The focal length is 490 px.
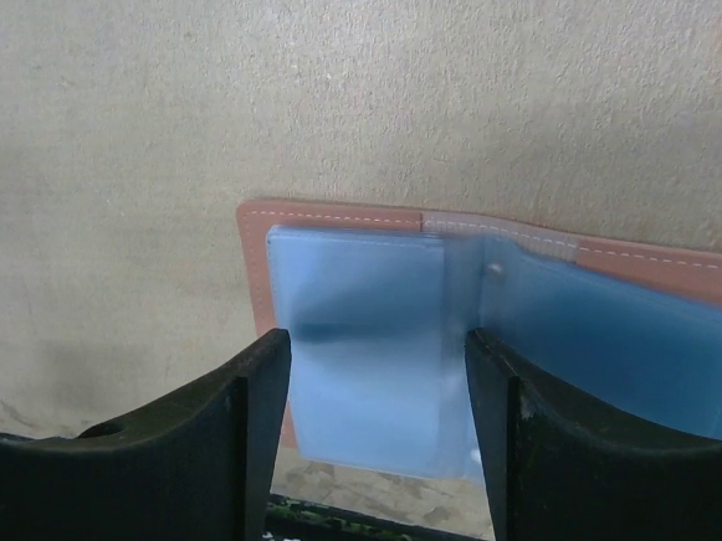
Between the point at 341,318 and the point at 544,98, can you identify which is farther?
the point at 341,318

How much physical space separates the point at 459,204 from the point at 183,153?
88mm

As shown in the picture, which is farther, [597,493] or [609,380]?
[609,380]

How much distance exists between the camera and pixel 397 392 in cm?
16.3

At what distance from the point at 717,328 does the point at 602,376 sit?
32 mm

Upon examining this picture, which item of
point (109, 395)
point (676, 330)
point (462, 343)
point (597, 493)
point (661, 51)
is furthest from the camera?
point (109, 395)

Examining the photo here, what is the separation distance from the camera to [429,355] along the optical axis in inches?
6.00

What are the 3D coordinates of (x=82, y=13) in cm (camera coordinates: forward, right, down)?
(14.7, -8.1, -7.5)

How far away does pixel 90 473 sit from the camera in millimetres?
49

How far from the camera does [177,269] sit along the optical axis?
0.181m

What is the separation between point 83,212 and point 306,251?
0.306ft

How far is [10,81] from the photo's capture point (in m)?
0.167

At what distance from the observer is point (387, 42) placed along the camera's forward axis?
4.79 inches

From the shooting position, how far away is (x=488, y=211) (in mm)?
132

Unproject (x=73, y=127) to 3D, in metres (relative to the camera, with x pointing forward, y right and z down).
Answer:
(0.167, -0.096, -0.048)

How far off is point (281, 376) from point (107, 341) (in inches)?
4.70

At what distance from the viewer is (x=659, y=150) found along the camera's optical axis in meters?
0.111

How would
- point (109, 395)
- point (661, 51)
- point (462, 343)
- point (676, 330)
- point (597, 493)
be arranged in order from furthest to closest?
point (109, 395) → point (462, 343) → point (676, 330) → point (661, 51) → point (597, 493)

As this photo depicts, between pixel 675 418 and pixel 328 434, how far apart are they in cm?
11.5

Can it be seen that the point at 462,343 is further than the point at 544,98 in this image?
Yes

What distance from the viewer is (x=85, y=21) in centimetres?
14.8

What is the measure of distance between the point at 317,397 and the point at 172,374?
0.246ft

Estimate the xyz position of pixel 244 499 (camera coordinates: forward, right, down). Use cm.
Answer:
(9.9, -2.4, 4.7)
